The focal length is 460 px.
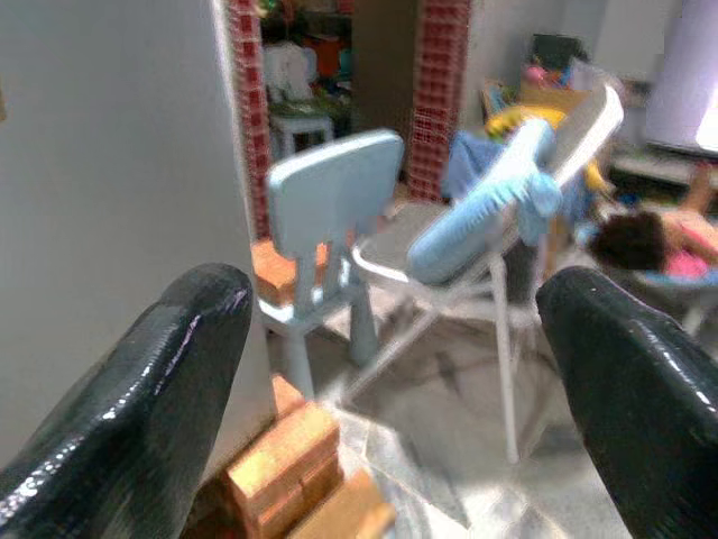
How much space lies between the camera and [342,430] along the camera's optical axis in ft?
3.37

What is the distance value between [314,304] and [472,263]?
36.7cm

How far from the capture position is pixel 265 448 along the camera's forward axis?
0.78m

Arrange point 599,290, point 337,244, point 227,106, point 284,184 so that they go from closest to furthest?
1. point 599,290
2. point 227,106
3. point 284,184
4. point 337,244

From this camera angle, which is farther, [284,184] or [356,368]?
[356,368]

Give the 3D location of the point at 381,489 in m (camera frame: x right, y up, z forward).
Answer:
(0.044, -0.453, 0.912)

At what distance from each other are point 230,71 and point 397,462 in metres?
0.91

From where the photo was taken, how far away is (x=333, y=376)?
3.804ft

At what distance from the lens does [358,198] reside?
36.54 inches

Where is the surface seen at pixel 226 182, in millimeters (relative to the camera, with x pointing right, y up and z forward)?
(-173, 106, 583)

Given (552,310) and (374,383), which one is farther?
(374,383)

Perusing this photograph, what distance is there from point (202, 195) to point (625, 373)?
552 millimetres

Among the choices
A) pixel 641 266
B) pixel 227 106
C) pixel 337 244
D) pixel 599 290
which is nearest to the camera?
pixel 599 290

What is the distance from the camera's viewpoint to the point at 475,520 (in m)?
0.86

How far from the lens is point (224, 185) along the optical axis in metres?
0.58

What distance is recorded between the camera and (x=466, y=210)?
2.399 ft

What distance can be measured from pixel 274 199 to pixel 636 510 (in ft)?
2.35

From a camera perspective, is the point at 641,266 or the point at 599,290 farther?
the point at 641,266

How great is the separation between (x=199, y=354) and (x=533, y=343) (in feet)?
4.34

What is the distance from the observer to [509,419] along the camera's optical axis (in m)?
0.91

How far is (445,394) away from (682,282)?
63.9cm

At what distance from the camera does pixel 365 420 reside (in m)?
1.05

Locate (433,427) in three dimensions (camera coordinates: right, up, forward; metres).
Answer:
(0.168, -0.372, 1.038)
